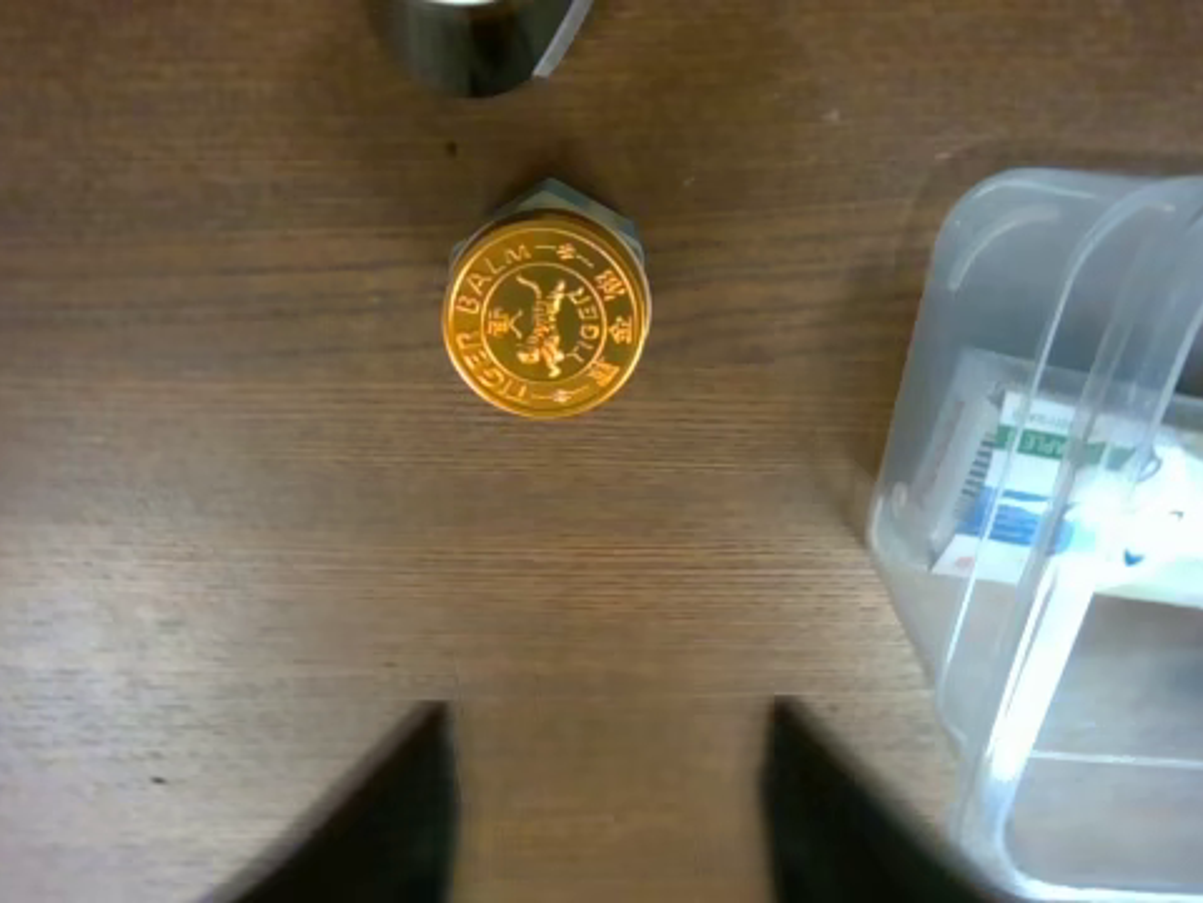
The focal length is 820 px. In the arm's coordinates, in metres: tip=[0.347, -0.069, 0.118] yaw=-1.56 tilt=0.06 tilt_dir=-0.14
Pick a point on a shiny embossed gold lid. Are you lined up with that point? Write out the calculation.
Shiny embossed gold lid: pixel (545, 312)
Spot straight below the gripper: (609, 395)
Offset right in the image ~ -0.012 m
Offset up in the image ~ 0.033 m
Image right, in the arm's axes = (cos(yaw), sin(yaw)) = (cos(-1.56), sin(-1.56)) = (0.011, -1.000)
Image up, in the arm's axes = (-sin(yaw), cos(yaw)) = (1.000, 0.011)
Move = offset right * image right + offset up * image up = -0.012 * (0.011, -1.000) + 0.033 * (1.000, 0.011) = (0.033, 0.012) m
Goal = tip + move = (0.347, -0.069) + (0.033, 0.012) = (0.380, -0.057) m
Length of the move = sqrt(0.033**2 + 0.012**2) = 0.035 m
Lined up (within 0.02 m)? 0.035 >= 0.02, so no
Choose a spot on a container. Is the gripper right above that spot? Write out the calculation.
Container: pixel (1156, 397)
Spot straight below the gripper: (609, 395)
Offset right in the image ~ 0.077 m
Offset up in the image ~ 0.032 m
Image right, in the arm's axes = (cos(yaw), sin(yaw)) = (cos(-1.56), sin(-1.56)) = (0.011, -1.000)
Image up, in the arm's axes = (-sin(yaw), cos(yaw)) = (1.000, 0.011)
Move = offset right * image right + offset up * image up = 0.077 * (0.011, -1.000) + 0.032 * (1.000, 0.011) = (0.033, -0.077) m
Goal = tip + move = (0.347, -0.069) + (0.033, -0.077) = (0.380, -0.146) m
Length of the move = sqrt(0.033**2 + (-0.077)**2) = 0.084 m
Lined up (within 0.02 m)? 0.084 >= 0.02, so no
